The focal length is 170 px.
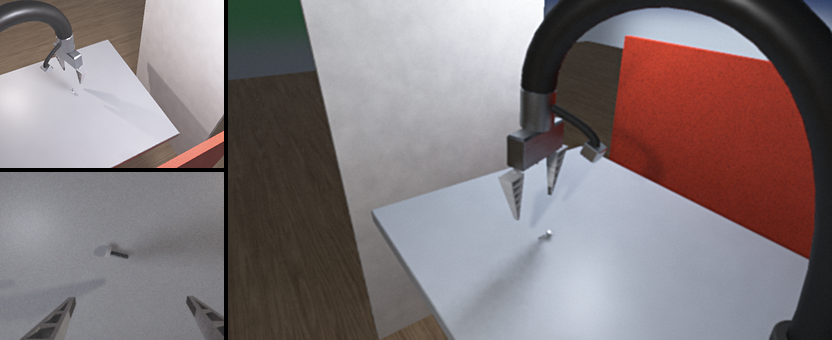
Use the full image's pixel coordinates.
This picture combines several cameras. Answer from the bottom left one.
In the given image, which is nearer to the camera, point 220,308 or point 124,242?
point 124,242

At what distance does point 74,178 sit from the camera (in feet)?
0.61

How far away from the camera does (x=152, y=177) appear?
0.18m

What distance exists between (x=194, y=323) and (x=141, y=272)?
12.7 centimetres

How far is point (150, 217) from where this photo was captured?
198 mm

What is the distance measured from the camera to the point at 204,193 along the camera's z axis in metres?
0.18

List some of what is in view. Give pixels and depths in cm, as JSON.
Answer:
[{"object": "bolt", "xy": [114, 253], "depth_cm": 20.8}]

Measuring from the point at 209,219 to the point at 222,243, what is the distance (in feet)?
0.13

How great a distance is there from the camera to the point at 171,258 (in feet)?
0.71

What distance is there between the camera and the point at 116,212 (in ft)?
0.65

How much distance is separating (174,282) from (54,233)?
0.17 meters

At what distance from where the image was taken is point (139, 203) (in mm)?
192

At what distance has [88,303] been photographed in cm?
25.0

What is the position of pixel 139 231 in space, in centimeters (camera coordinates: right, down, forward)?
(3.4, -3.1, 20.5)

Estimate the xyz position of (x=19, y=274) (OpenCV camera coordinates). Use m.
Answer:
(-0.126, 0.025, 0.235)

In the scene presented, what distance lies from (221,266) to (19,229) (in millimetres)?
265

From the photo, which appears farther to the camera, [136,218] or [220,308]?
[220,308]
